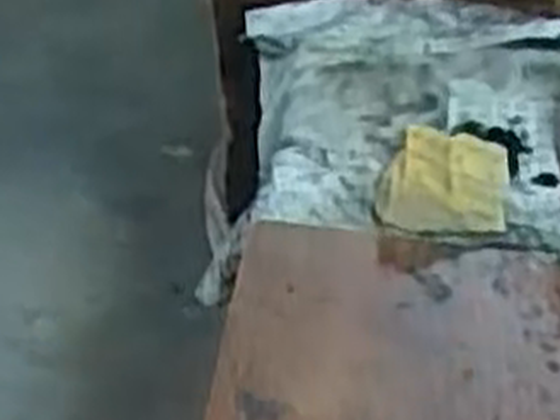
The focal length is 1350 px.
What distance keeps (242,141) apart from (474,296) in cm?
37.7

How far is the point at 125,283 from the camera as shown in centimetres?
195.4

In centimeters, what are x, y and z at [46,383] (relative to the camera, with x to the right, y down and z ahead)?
(-31.5, 23.5, 180.8)

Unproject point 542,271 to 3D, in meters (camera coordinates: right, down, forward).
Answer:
(0.141, 0.033, 0.750)

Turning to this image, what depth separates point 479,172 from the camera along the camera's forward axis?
77.7 centimetres

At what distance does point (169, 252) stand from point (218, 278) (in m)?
1.148

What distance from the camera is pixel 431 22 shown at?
894 mm

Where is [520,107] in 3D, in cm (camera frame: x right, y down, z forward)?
(15.0, -6.4, 86.6)

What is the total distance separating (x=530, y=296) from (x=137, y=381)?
42.12 inches

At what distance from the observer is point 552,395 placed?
26.92 inches

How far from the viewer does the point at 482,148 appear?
78.8 cm

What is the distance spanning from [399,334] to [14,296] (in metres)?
1.332

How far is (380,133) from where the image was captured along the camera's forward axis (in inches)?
33.61

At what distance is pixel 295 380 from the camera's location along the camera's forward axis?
671 millimetres

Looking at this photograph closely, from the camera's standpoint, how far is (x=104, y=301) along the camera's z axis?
1.928 m

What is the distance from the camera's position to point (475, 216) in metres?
0.762
